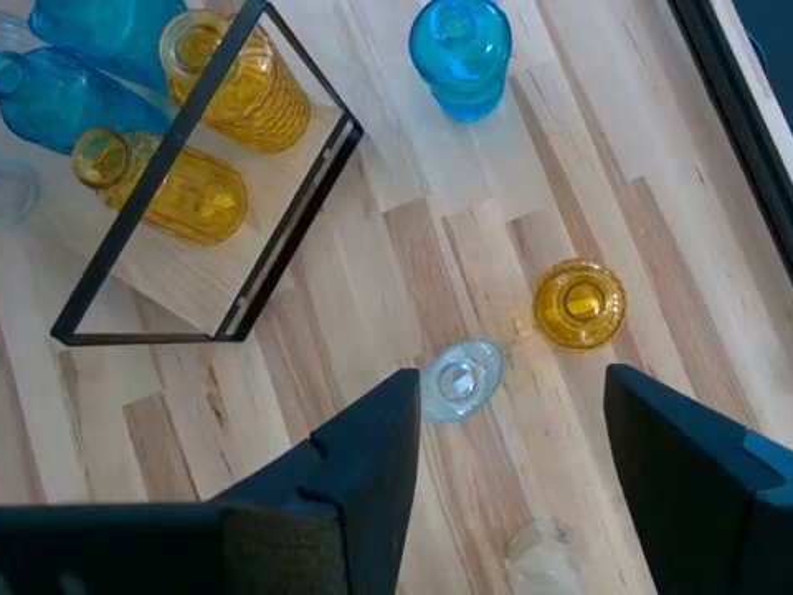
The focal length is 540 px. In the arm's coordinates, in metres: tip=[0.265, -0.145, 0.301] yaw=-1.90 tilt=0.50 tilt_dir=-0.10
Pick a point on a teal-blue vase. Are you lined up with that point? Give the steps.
Teal-blue vase: at (61, 99)
Spot straight below the gripper: (525, 370)
Gap right in the image ≈ -0.286 m
Gap up in the image ≈ 0.168 m
Image right, in the arm's axes = (cos(yaw), sin(yaw)) = (cos(-1.90), sin(-1.90)) = (-0.323, -0.946)
Image up, in the arm's axes = (-sin(yaw), cos(yaw)) = (0.946, -0.323)
Move = gap right * image right + gap up * image up = -0.286 * (-0.323, -0.946) + 0.168 * (0.946, -0.323) = (0.251, 0.216) m
New position = tip + move = (0.265, -0.145) + (0.251, 0.216) = (0.516, 0.071) m
Distance to move = sqrt(0.251^2 + 0.216^2) = 0.331 m
Lined up (within 0.02 m)? 0.331 >= 0.02, so no
